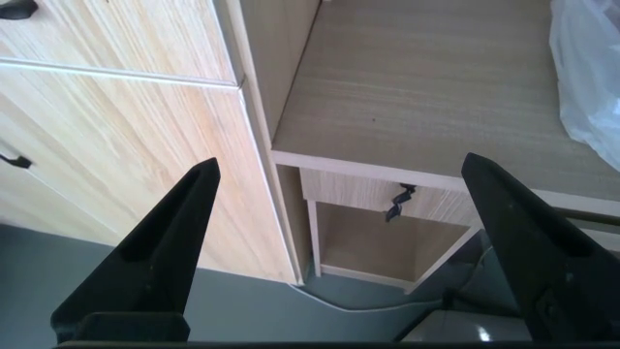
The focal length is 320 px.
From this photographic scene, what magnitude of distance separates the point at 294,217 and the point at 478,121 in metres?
0.348

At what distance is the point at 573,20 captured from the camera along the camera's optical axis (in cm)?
38.3

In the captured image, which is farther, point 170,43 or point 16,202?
point 16,202

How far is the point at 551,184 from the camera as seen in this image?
1.154 feet

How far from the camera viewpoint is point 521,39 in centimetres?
48.2

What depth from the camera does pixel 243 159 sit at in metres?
0.390

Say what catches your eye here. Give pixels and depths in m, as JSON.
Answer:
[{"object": "drawer handle", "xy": [397, 202], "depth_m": 0.400}]

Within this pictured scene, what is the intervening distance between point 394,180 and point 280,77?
0.187m

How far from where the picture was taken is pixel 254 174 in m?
0.416

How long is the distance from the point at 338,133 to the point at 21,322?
1216mm

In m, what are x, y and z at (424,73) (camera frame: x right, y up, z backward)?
(0.166, 0.150, -0.443)

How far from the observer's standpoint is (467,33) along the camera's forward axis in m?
0.490

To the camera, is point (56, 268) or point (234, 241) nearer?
point (234, 241)

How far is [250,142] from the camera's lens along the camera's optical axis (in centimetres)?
35.9

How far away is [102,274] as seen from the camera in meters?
0.076

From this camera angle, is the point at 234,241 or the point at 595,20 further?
the point at 234,241

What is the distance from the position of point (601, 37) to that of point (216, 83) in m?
0.407

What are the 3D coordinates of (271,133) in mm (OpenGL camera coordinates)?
(-42, 56, -380)
